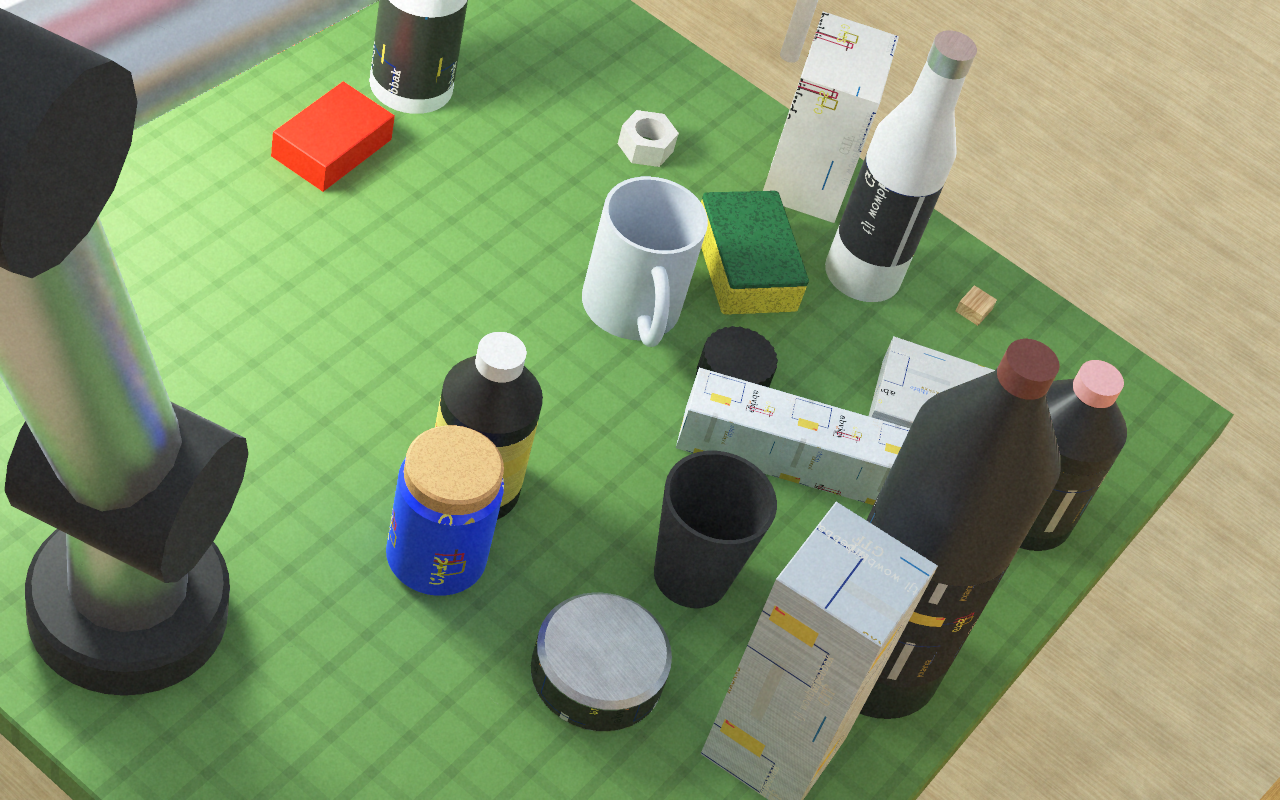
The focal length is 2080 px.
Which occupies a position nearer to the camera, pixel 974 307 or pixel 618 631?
pixel 618 631

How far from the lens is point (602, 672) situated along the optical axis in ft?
4.197

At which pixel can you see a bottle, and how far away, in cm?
(901, 178), 147.0 cm

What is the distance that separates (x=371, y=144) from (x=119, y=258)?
21.1cm

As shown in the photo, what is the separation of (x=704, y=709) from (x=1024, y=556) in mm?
273

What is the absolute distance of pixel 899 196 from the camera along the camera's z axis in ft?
4.863

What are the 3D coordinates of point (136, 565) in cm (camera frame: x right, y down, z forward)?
(-27.8, 9.1, 115.0)

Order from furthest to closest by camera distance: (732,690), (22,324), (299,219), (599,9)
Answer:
1. (599,9)
2. (299,219)
3. (732,690)
4. (22,324)

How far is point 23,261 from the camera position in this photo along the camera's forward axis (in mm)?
803

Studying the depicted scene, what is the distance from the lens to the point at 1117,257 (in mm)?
2846

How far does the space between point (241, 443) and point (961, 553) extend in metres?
0.414

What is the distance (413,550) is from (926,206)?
1.518ft

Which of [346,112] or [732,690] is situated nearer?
[732,690]

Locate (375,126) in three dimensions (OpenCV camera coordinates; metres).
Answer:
(-0.196, -0.203, 1.547)

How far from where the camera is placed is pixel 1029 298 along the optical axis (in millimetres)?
1604

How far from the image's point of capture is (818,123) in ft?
5.069

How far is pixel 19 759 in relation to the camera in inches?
81.96

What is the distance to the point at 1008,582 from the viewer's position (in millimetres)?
1428
